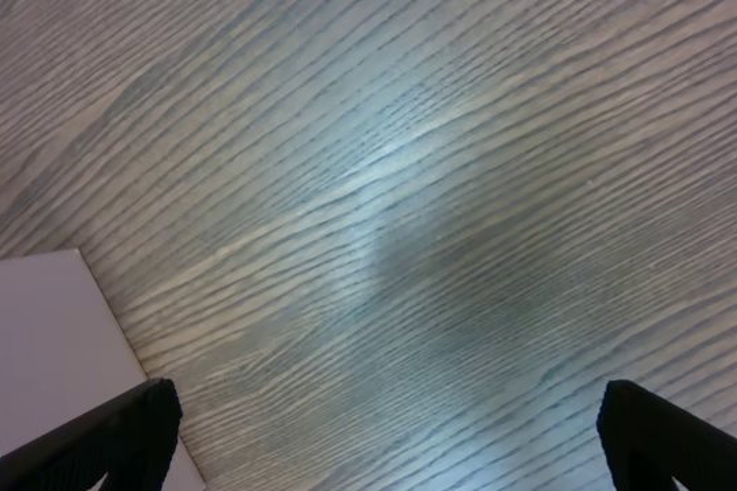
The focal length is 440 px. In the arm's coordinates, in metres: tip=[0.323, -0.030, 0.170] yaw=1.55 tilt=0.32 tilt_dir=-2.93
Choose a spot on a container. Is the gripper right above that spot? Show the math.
Container: pixel (25, 343)
Spot straight below the gripper: (406, 266)
Gap right in the image ≈ -0.199 m
Gap up in the image ≈ -0.034 m
Image right, in the arm's axes = (cos(yaw), sin(yaw)) = (cos(1.55), sin(1.55)) = (0.021, 1.000)
Image up, in the arm's axes = (-sin(yaw), cos(yaw)) = (-1.000, 0.021)
Move = gap right × image right + gap up × image up = -0.199 × (0.021, 1.000) + (-0.034) × (-1.000, 0.021) = (0.030, -0.200) m
New position = tip + move = (0.323, -0.030) + (0.030, -0.200) = (0.353, -0.230) m
Length of the move = √(0.030² + (-0.200)²) = 0.202 m
Lined up (within 0.02 m)? 0.202 ≥ 0.02, so no
